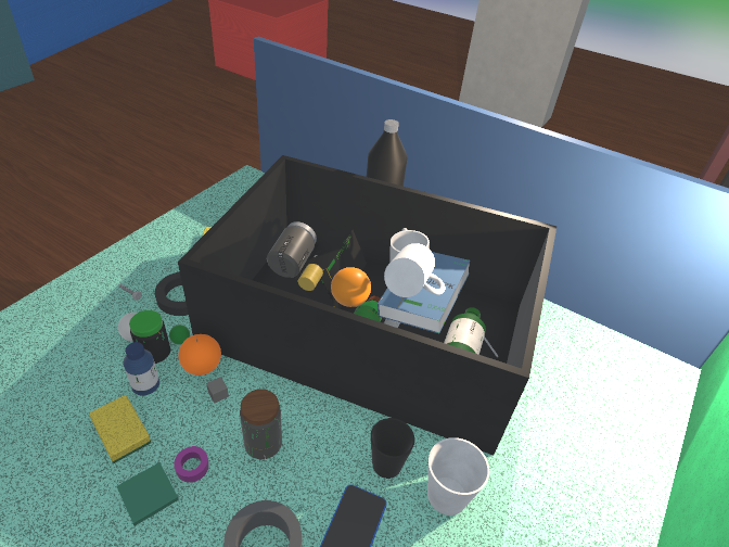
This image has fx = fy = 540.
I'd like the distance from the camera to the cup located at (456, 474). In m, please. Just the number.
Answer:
0.893
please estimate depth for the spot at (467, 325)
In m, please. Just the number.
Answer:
1.031
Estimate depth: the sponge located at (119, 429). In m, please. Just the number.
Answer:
0.895
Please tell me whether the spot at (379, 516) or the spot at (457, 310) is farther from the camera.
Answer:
spot at (457, 310)
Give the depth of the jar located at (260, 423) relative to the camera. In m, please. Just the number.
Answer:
0.830
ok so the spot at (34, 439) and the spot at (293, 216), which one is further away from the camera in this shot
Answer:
spot at (293, 216)
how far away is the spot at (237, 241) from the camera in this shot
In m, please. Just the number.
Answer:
1.088
